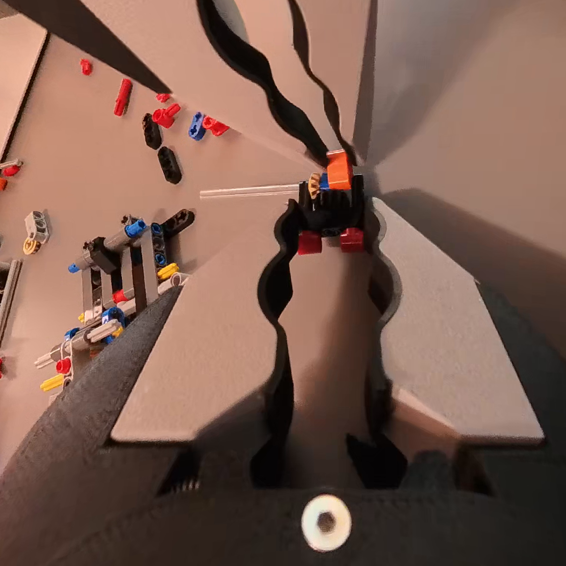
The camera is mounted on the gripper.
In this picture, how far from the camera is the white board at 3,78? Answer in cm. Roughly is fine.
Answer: 34 cm.
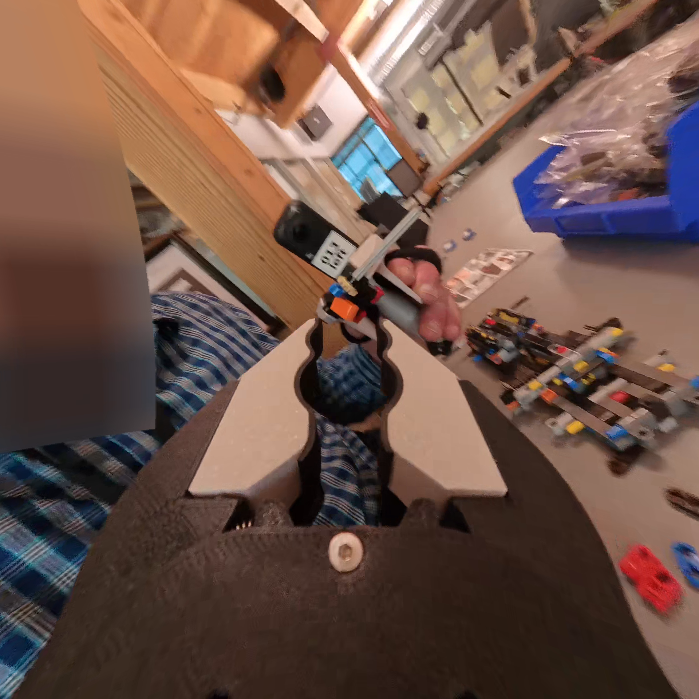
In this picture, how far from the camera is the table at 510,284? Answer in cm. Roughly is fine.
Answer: 41 cm.
